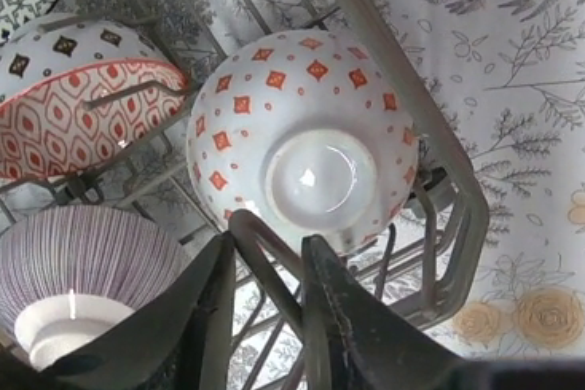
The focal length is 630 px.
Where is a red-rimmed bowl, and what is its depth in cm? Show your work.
Location: (35, 128)
Endpoints: (16, 34), (107, 159)
Size in the image = √((107 − 16)² + (159 − 34)²) = 155 px
Actual size ≈ 8.4 cm
Distance from the camera = focal length × actual size / size in the image = 630 × 8.4 / 155 = 34.1 cm
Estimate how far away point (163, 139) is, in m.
0.396
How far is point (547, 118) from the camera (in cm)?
34.1
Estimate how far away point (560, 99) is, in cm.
33.8
